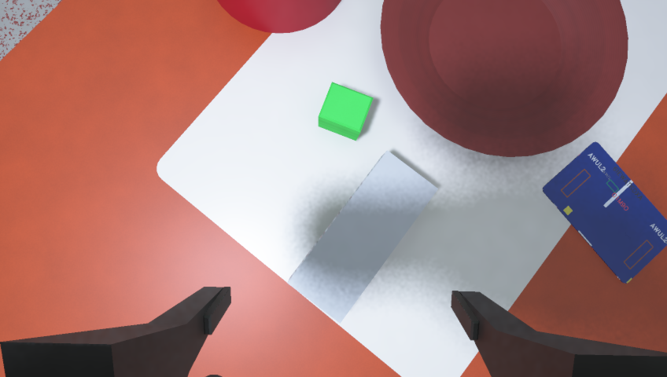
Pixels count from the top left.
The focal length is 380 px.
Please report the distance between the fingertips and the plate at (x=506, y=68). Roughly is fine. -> Approximately 23 centimetres.
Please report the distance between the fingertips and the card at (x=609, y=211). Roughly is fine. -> Approximately 24 centimetres.
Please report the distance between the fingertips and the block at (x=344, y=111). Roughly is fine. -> Approximately 15 centimetres.
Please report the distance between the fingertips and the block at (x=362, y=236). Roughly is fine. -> Approximately 12 centimetres.
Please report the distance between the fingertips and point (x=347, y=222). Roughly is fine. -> Approximately 12 centimetres.
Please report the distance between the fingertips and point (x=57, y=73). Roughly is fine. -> Approximately 26 centimetres.
